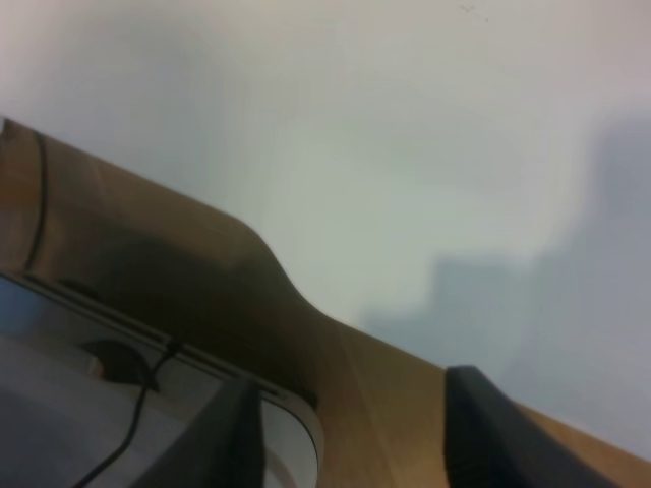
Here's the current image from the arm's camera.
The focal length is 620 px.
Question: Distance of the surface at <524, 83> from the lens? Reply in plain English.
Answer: Estimated at 11.5 inches.

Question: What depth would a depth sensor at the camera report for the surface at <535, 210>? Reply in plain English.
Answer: Maybe 11.4 inches.

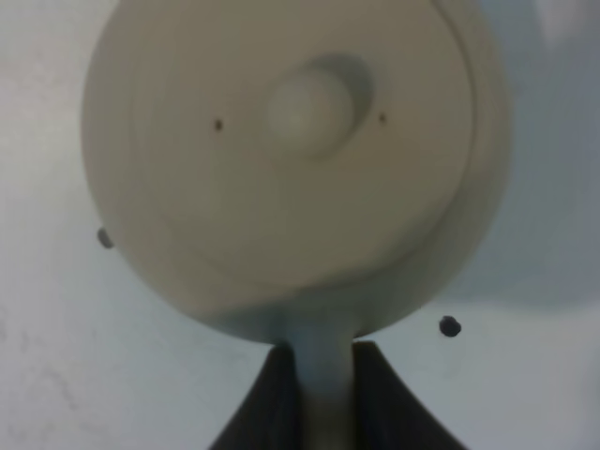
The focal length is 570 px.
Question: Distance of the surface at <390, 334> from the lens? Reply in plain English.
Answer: Estimated at 7.3 inches.

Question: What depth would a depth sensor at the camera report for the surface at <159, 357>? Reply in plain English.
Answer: Maybe 7.4 inches.

